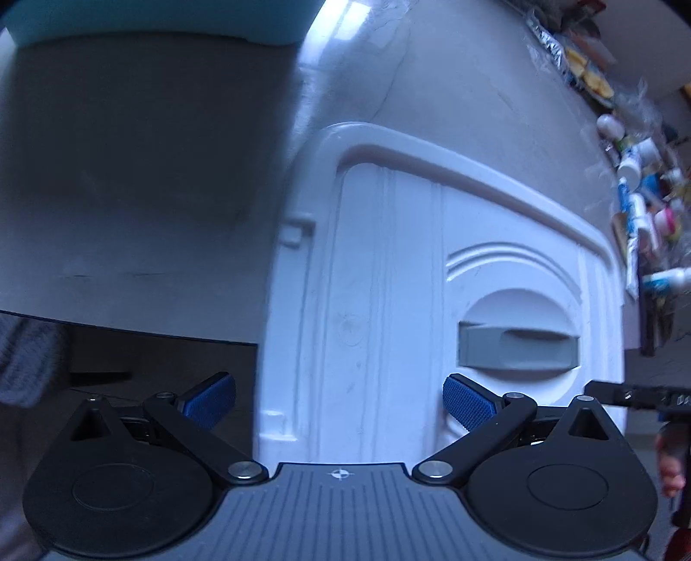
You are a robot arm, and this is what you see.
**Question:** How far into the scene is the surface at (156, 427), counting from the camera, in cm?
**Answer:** approximately 7.5 cm

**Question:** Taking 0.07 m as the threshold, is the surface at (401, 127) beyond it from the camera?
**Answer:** yes

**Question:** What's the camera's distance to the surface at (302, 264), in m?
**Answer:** approximately 0.121 m

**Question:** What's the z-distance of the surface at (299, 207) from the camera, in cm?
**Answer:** approximately 12.7 cm

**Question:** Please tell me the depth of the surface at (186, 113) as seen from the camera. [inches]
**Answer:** approximately 4.7 in

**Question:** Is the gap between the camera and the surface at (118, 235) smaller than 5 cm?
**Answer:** no

